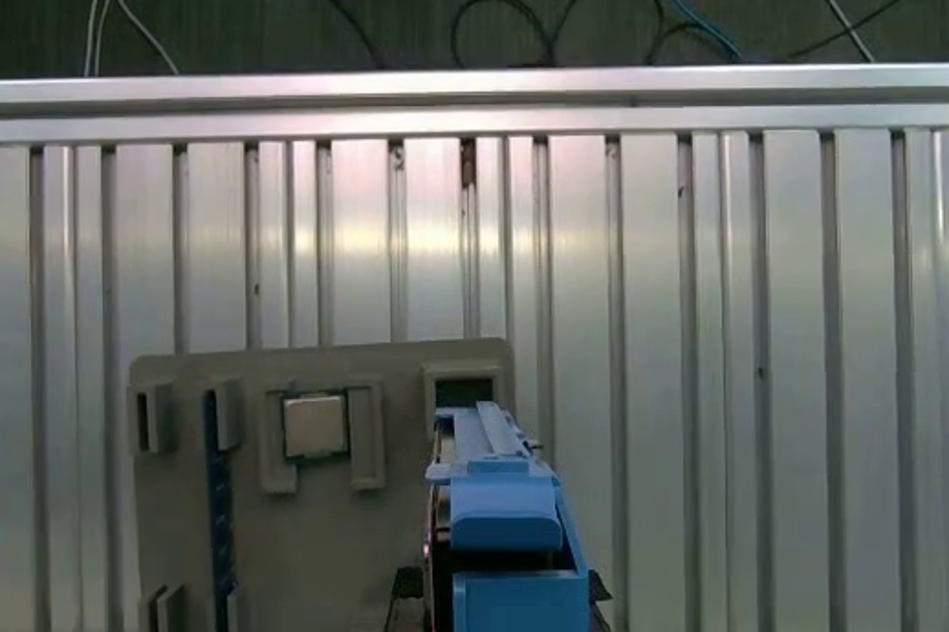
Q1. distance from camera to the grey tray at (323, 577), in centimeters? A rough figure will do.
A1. The depth is 39 centimeters.

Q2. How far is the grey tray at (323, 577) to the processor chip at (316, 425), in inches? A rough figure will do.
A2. Somewhere around 3 inches.

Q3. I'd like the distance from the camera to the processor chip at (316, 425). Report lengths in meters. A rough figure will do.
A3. I'd estimate 0.38 meters.

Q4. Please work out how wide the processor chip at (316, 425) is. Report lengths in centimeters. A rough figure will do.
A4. Around 3 centimeters, I'd say.

